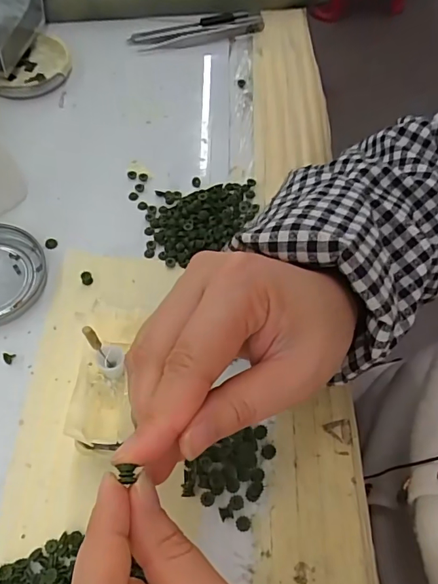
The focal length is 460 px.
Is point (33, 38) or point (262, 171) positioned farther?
point (33, 38)

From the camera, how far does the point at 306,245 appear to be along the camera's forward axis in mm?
214

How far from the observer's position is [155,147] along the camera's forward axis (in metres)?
0.396

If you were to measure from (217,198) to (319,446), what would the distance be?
196 millimetres

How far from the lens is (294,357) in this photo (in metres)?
0.182

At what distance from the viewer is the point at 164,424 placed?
15.4 cm

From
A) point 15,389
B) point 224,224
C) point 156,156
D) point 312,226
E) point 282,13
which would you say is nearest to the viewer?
point 312,226

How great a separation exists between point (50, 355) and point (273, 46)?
0.364 metres

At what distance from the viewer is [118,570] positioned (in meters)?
0.124

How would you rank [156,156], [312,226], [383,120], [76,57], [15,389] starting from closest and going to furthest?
[312,226], [15,389], [156,156], [76,57], [383,120]

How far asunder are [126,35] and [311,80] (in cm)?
18.0

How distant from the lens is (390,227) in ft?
0.863

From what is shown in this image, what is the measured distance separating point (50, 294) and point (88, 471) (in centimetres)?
12.3

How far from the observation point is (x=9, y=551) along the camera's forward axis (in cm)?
21.6

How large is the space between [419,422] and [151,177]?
0.259 meters

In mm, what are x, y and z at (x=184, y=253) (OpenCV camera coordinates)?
(-25, -24, 326)

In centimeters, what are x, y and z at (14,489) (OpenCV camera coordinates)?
(-11.3, 10.9, 23.5)

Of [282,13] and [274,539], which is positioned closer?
[274,539]

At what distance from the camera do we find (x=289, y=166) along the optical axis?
384 mm

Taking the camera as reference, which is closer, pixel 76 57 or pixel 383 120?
pixel 76 57

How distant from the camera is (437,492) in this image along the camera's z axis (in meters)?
0.226

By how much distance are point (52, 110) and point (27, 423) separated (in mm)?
279

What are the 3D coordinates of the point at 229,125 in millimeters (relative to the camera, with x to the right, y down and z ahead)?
(7, -137, 412)
